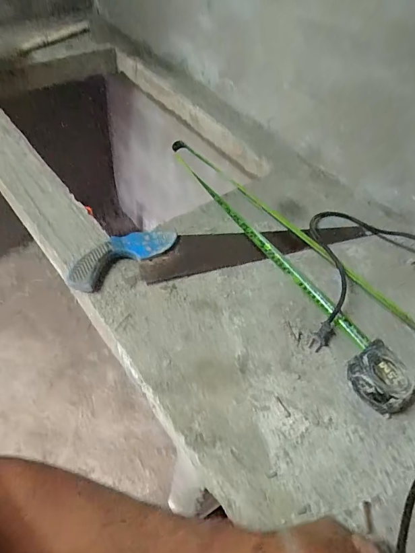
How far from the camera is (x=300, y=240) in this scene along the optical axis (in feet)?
2.409

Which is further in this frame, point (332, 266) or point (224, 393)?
point (332, 266)

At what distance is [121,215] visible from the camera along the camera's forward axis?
212.0 cm

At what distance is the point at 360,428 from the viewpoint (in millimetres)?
524

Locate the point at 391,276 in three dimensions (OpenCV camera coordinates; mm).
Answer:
(345, 1, 711)

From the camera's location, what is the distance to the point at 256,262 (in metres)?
0.690

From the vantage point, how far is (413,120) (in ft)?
2.226

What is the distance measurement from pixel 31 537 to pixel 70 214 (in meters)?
0.564

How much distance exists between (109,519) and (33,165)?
75.4 cm

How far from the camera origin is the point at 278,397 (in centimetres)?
53.6

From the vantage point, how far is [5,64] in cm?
156.6

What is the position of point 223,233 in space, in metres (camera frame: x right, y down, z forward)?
(0.031, -0.084, 0.732)

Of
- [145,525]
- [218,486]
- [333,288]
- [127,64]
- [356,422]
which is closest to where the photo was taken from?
[145,525]

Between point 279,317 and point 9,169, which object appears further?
point 9,169

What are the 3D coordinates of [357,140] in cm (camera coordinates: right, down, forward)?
(38.3, -34.8, 96.8)

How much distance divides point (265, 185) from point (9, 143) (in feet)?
1.929

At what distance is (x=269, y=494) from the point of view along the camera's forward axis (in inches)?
18.11

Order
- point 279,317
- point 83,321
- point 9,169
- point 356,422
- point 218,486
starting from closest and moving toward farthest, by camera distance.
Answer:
point 218,486 < point 356,422 < point 279,317 < point 9,169 < point 83,321

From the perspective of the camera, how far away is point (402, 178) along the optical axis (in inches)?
29.82

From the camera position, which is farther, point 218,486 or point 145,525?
point 218,486

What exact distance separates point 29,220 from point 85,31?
84.5cm

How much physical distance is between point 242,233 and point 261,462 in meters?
0.408

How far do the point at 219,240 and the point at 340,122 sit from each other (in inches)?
18.86
